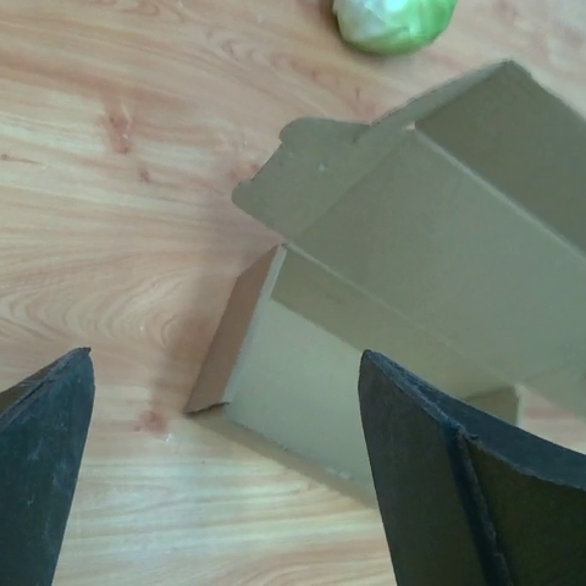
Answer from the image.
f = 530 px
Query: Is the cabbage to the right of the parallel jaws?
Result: Yes
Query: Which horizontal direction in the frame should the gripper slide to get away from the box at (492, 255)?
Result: Left
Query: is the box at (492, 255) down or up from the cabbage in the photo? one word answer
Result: Down
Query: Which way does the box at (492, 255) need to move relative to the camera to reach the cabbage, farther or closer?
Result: Farther
